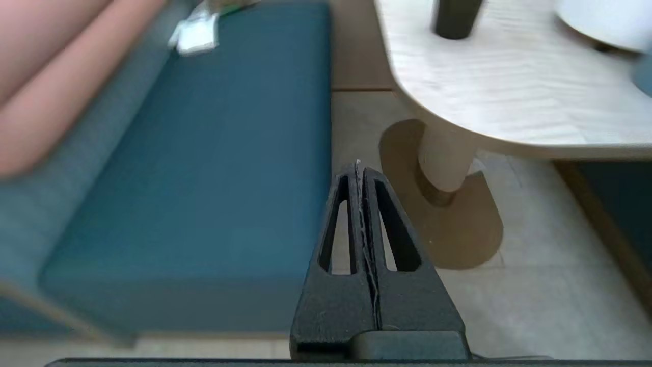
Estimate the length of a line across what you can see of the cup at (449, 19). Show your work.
Physical size ≈ 5.9 cm
Edge pixels: (432, 19), (475, 19)
Size in pixels = 475 - 432 = 43 px
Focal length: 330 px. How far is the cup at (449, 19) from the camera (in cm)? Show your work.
Depth = focal length · physical size / size in pixels = 330 · 5.9 / 43 = 45.3 cm
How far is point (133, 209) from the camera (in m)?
0.63
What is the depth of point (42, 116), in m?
0.52
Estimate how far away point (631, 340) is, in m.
0.92
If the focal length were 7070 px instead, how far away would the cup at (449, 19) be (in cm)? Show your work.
Depth = focal length · physical size / size in pixels = 7070 · 5.9 / 43 = 970.1 cm
